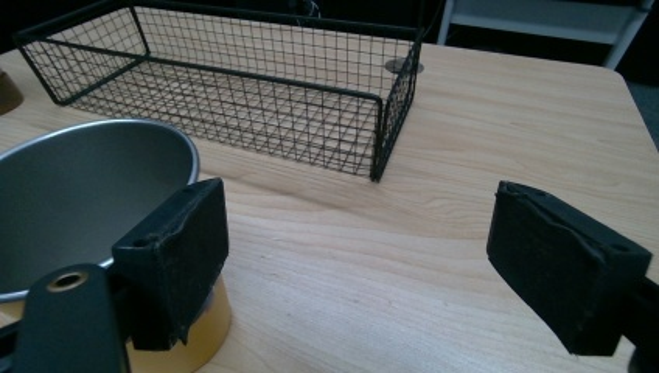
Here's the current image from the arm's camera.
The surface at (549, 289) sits 0.074 metres from the camera.
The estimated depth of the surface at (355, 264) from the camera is 0.222 metres.
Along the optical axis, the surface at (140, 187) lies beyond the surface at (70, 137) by 0.022 metres.
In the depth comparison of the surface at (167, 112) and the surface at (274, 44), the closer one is the surface at (167, 112).
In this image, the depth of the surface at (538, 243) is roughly 0.076 metres.
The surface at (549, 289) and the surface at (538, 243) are 0.010 metres apart.
